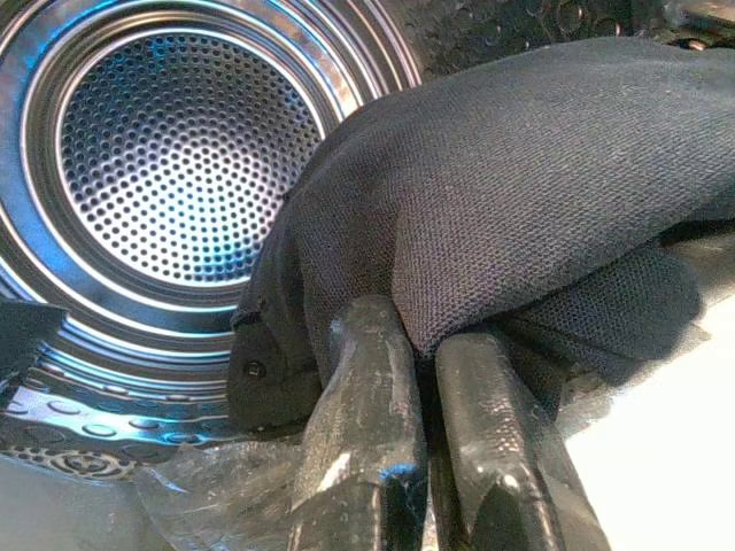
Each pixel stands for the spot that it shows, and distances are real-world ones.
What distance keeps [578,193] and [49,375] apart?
50.9 cm

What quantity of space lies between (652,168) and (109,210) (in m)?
0.587

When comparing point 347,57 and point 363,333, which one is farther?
point 347,57

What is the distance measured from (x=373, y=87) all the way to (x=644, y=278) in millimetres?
586

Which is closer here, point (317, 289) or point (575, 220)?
point (575, 220)

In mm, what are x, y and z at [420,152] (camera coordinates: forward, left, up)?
(104, -11, 27)

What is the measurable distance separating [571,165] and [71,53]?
23.06 inches

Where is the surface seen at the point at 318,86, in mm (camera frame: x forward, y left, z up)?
(620, 69, 250)

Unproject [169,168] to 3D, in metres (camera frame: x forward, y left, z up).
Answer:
(0.574, 0.246, 0.131)

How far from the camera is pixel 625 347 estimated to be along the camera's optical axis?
0.089m

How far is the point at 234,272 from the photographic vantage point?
604mm

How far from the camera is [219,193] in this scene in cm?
59.8

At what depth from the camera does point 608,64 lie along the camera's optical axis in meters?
0.110

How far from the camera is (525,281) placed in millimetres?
79

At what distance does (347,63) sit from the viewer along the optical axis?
23.95 inches

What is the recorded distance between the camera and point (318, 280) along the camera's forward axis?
0.376 feet

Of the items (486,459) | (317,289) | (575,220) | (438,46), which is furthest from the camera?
(438,46)

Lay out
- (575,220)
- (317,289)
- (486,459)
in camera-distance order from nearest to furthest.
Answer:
(486,459), (575,220), (317,289)

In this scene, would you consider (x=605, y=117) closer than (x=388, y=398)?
No

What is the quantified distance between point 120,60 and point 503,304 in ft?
1.972

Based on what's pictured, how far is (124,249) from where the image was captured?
559 mm

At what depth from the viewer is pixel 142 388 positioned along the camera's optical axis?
50.0 cm
